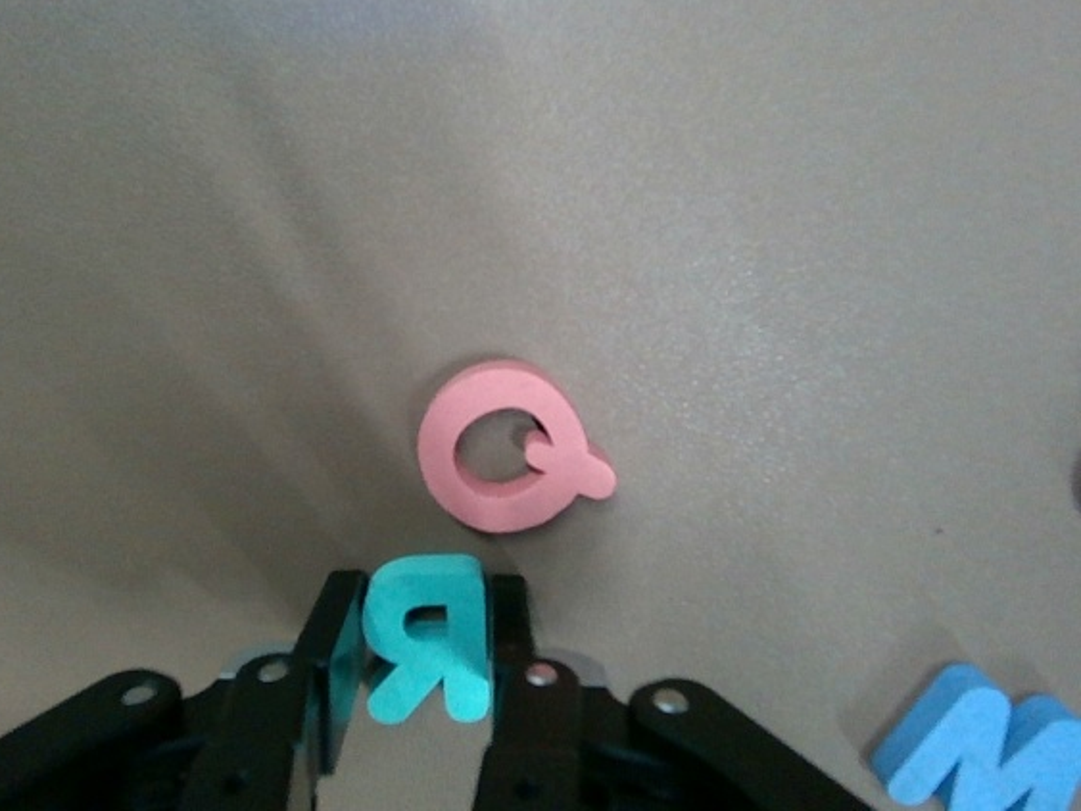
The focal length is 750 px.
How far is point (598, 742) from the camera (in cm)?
10.8
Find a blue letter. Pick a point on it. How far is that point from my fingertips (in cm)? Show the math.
Where the fingertips would meet: at (426, 639), depth ≈ 16.4 cm
Blue letter: at (434, 648), depth ≈ 14.9 cm
Forward = object depth − fingertip depth = 14.9 − 16.4 = -1.5 cm
Right of the fingertips ≈ 0.3 cm
Down from the fingertips ≈ -0.4 cm
Total distance = √(forward² + right² + down²) = √((-1.5)² + 0.3² + (-0.4)²) = 1.6 cm
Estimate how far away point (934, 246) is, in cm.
14.1
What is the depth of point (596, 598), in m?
0.155
